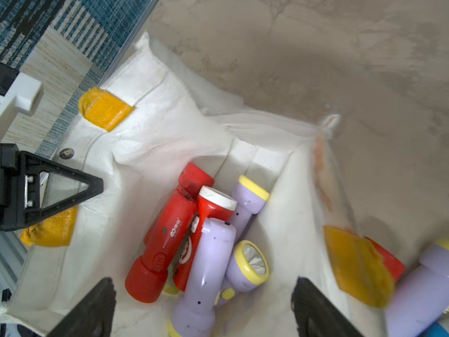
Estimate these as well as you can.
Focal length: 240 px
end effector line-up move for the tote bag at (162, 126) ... 45 mm left and 10 mm up.
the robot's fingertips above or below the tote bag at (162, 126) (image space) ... Below.
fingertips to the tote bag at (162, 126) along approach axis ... 167 mm.
